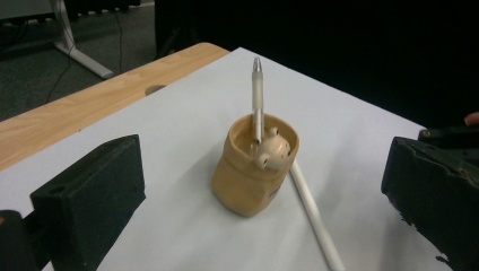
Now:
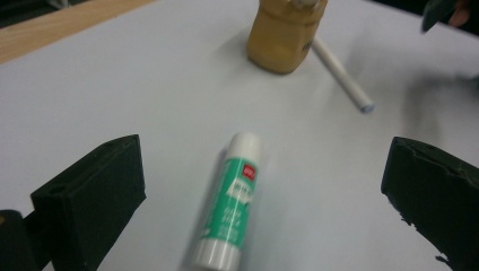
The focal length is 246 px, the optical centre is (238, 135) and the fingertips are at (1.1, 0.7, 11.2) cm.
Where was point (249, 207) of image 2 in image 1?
out of view
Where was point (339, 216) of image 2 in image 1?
out of view
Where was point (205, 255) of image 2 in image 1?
out of view
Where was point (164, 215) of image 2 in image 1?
out of view
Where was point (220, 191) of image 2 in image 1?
out of view
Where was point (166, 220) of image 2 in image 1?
out of view
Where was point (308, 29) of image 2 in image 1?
[274, 182]
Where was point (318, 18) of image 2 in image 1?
[285, 172]
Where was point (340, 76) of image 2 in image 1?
[313, 219]
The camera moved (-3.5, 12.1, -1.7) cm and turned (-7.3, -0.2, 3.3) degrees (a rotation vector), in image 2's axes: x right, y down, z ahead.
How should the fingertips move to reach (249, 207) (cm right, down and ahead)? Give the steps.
Same point in image 1: out of view, so can't triangulate
Depth ≈ 15.0 cm
Right of the camera = (x - centre x) × depth / focal length = (249 - 238) × 15.0 / 246 = 0.7 cm
Down from the camera = (y - centre y) × depth / focal length = (207 - 135) × 15.0 / 246 = 4.4 cm
From the fingertips = (right, down, depth) - fingertips = (0.7, 4.4, 15.0) - (1.1, 0.7, 11.2) = (-0.4, 3.7, 3.8) cm
Would the fingertips close on that exact spot? no
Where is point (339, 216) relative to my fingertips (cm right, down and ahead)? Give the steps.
Same point in image 1: out of view, so can't triangulate
Depth ≈ 17.6 cm
Right of the camera = (x - centre x) × depth / focal length = (339 - 238) × 17.6 / 246 = 7.2 cm
Down from the camera = (y - centre y) × depth / focal length = (216 - 135) × 17.6 / 246 = 5.8 cm
From the fingertips = (right, down, depth) - fingertips = (7.2, 5.8, 17.6) - (1.1, 0.7, 11.2) = (6.1, 5.1, 6.4) cm
Would the fingertips close on that exact spot? no
